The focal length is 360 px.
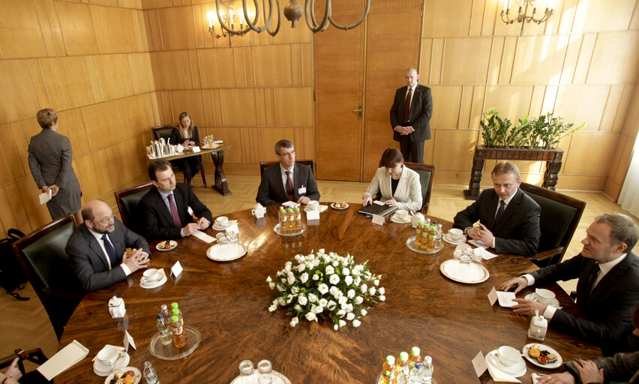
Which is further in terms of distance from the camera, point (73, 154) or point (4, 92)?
point (73, 154)

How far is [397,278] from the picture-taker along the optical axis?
231cm

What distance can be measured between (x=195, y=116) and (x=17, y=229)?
147 inches

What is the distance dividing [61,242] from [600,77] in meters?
7.33

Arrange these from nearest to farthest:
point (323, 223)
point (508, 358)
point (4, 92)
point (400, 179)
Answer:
point (508, 358), point (323, 223), point (400, 179), point (4, 92)

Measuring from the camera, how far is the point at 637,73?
5.52 meters

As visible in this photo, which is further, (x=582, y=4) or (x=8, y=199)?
(x=582, y=4)

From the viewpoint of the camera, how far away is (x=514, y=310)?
2.00 meters

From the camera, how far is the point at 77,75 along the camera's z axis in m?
5.43

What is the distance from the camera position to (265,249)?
8.86ft

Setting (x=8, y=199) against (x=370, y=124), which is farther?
(x=370, y=124)

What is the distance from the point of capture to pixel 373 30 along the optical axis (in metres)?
6.08

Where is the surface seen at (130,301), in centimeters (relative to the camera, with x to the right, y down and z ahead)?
(-115, 67, 217)

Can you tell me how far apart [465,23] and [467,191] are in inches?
108

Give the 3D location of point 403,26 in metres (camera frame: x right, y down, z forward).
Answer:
(1.39, -2.75, 5.95)

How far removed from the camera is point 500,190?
286cm

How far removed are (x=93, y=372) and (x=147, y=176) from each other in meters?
6.10

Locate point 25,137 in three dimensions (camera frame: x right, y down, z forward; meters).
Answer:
(-3.80, -0.70, 4.62)

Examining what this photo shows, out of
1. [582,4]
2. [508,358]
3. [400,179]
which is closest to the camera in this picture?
[508,358]

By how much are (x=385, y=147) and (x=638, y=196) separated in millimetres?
3813

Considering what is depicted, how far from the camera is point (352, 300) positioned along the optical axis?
199 cm

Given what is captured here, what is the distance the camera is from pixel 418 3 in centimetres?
580

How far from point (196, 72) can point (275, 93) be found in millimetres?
1642
